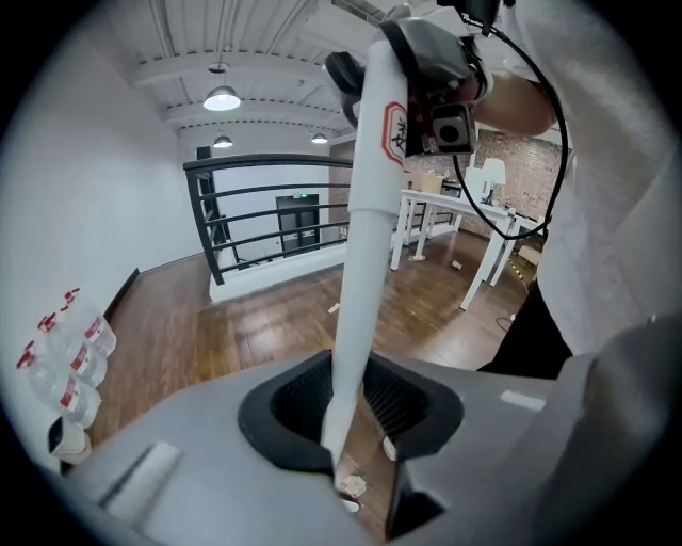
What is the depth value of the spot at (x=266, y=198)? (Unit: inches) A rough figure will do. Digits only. 211
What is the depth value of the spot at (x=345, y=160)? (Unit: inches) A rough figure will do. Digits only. 49
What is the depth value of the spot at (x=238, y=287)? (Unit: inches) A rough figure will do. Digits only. 45
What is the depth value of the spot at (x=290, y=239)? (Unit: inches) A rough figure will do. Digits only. 269
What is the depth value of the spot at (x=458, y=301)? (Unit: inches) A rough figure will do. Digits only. 47
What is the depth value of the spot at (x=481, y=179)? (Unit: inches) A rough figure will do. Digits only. 31
